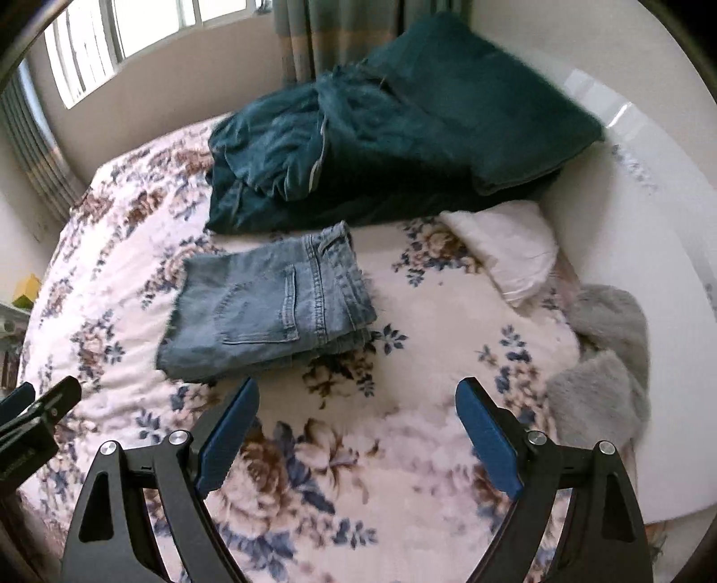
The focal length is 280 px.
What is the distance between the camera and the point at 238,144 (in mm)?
694

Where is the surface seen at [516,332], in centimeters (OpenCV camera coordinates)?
(35.6, 5.9, 52.2)

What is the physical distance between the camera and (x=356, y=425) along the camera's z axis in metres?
0.434

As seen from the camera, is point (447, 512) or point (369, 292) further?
point (369, 292)

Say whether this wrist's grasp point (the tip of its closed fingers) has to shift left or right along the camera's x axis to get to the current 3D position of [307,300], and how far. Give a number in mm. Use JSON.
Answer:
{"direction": "left", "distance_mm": 67}

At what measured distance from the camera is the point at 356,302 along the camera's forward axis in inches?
14.68

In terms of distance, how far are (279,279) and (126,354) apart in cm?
44.5

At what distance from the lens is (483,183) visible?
0.586m

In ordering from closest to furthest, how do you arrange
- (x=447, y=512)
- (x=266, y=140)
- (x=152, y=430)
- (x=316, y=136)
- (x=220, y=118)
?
(x=447, y=512)
(x=152, y=430)
(x=316, y=136)
(x=266, y=140)
(x=220, y=118)

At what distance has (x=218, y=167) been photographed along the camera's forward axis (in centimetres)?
71.7

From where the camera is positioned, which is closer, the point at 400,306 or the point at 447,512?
the point at 447,512

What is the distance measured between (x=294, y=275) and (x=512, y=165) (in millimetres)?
569

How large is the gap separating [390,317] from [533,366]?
0.332m

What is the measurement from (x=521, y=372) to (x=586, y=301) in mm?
284

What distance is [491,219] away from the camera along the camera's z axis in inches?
23.84

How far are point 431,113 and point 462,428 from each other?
2.530 ft

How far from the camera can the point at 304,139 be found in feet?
1.932

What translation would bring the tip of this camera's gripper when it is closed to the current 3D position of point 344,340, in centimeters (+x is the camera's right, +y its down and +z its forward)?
(-1.4, 1.5, 28.1)

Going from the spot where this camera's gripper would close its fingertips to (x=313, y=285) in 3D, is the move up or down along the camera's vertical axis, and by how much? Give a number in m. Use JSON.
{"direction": "up", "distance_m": 0.066}

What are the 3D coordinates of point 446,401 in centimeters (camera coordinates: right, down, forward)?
(16.8, 17.2, 45.3)

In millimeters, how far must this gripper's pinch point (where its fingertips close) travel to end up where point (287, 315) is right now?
270

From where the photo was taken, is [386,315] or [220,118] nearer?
[386,315]

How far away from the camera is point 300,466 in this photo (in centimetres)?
39.6

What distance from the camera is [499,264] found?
55.8 centimetres

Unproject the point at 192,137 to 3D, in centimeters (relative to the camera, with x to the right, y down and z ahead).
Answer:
(-74.8, -78.7, 94.7)

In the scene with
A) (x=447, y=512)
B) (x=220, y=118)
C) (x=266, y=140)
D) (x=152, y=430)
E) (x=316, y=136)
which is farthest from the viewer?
(x=220, y=118)

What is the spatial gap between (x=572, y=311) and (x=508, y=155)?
41.5 centimetres
